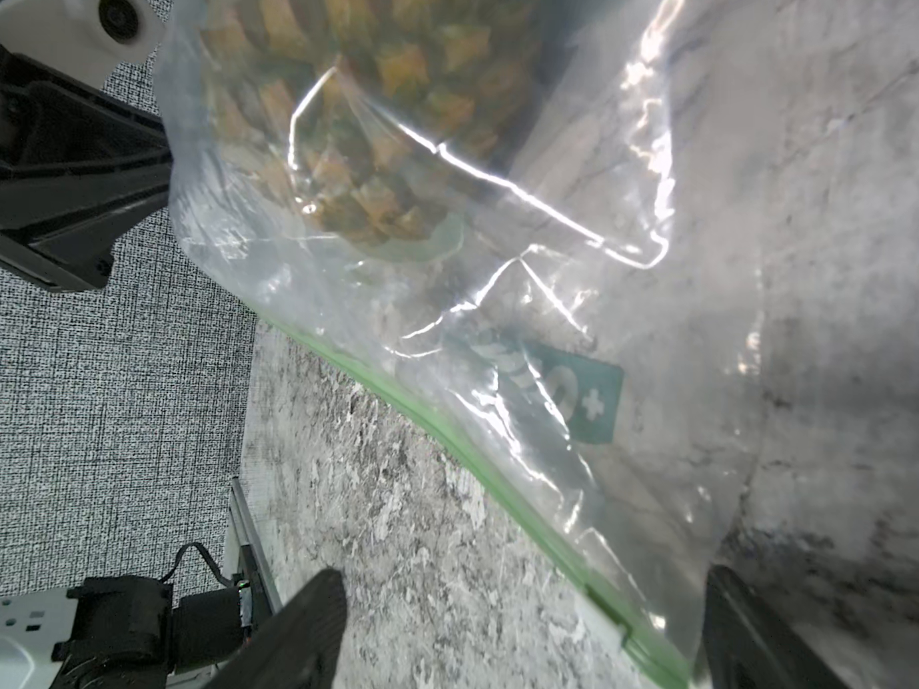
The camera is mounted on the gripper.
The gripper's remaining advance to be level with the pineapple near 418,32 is 3 in.
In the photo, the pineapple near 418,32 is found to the left of the gripper.
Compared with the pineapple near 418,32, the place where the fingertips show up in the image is lower.
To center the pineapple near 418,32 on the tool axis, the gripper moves 1 in left and 4 in up.
